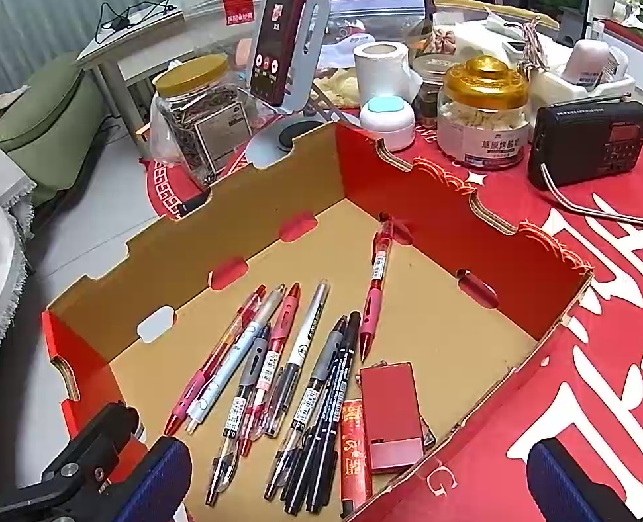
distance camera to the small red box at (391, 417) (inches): 9.1
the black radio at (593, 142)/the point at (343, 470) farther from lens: black radio at (593, 142)
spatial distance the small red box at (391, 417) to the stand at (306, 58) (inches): 13.1
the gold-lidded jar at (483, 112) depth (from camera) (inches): 14.5
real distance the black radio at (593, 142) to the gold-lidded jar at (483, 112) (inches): 4.7
